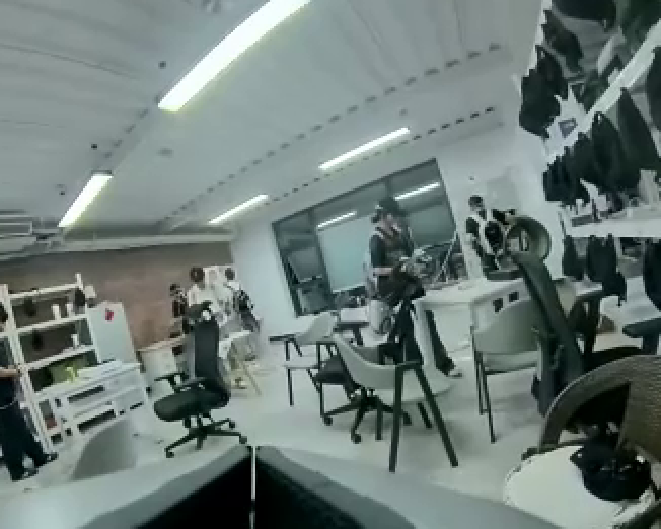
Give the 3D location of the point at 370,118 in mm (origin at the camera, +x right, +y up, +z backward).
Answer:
(495, 1676, -3465)

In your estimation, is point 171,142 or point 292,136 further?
point 292,136

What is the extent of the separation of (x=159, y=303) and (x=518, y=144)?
596.1 cm

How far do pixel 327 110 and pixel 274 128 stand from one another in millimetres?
627

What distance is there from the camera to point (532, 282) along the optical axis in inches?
51.10

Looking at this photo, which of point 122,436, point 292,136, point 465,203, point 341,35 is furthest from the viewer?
point 465,203

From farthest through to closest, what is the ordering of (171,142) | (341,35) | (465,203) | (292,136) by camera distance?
(465,203) → (292,136) → (171,142) → (341,35)

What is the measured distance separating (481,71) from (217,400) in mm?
4027

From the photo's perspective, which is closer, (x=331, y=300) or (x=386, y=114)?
(x=386, y=114)

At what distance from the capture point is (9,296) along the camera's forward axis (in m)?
2.228

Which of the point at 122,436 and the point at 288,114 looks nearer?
the point at 122,436

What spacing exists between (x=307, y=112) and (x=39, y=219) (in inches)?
143.77

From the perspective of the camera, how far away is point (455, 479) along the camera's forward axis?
130.6 cm

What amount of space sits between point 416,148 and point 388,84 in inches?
65.67

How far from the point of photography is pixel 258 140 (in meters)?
3.514

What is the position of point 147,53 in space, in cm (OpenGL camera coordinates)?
(-115.9, 149.8, -164.8)

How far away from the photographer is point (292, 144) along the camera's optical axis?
12.649 ft

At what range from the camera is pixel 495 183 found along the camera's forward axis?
4.367m

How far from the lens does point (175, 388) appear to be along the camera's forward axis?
2182 millimetres

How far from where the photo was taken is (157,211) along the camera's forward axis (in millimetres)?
4432

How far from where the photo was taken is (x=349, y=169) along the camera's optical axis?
481.4 centimetres

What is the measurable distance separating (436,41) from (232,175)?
119.17 inches

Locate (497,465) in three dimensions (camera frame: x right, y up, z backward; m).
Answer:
(0.896, -0.970, -1.321)
